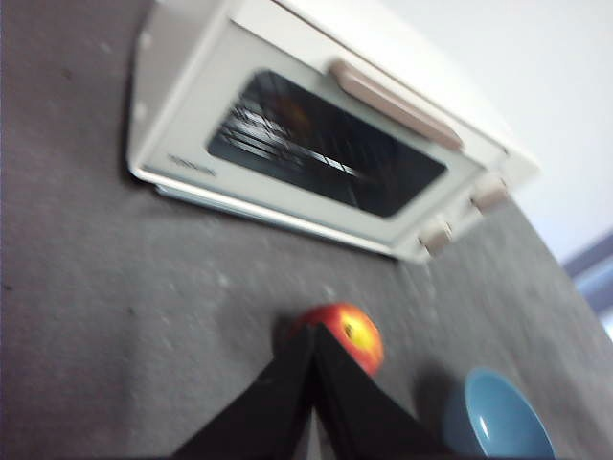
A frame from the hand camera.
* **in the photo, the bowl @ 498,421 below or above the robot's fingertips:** Below
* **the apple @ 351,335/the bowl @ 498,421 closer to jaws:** The apple
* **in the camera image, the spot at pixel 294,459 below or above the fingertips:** Below
